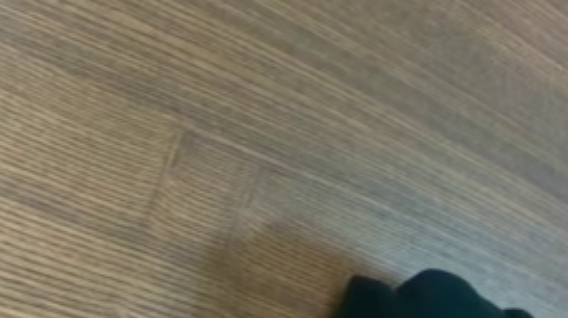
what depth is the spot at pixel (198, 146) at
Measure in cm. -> approximately 26.7cm
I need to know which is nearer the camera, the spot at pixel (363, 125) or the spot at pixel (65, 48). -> the spot at pixel (65, 48)
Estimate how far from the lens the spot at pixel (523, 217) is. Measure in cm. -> approximately 35.7cm
